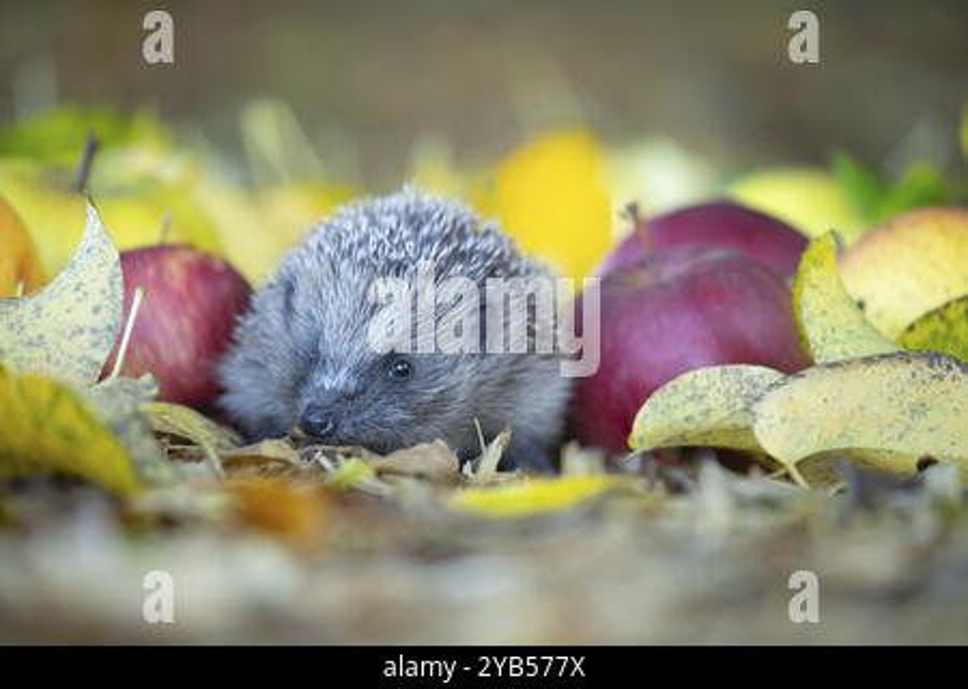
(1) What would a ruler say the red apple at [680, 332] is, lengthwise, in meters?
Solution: 0.075 m
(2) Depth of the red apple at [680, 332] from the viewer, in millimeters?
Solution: 611 mm
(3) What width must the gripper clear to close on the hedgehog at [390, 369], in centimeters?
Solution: 10.8 cm
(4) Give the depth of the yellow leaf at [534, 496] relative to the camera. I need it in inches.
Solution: 19.3 in
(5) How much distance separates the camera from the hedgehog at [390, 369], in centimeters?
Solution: 64.5 cm
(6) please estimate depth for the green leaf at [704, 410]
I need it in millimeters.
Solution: 556 mm
